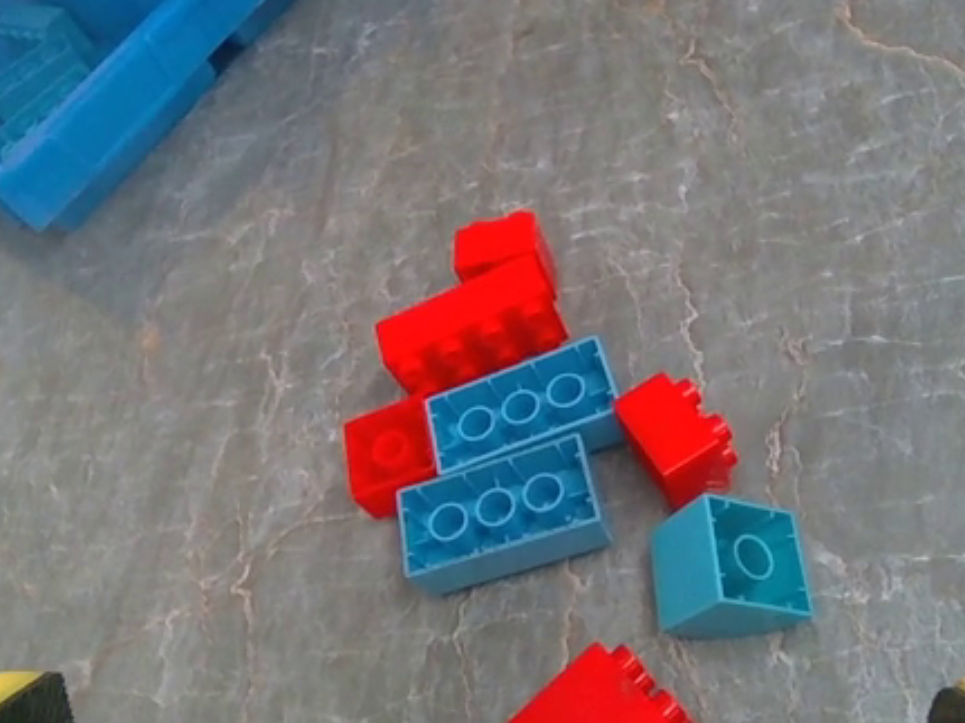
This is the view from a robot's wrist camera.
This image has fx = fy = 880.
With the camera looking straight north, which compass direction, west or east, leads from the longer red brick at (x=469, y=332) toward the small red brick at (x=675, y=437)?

East

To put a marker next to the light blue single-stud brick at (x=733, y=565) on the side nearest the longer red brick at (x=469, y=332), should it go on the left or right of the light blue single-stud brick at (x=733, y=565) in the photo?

Left

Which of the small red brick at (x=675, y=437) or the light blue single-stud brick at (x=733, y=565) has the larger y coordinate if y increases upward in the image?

The small red brick

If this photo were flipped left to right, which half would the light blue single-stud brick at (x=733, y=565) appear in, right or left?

Left

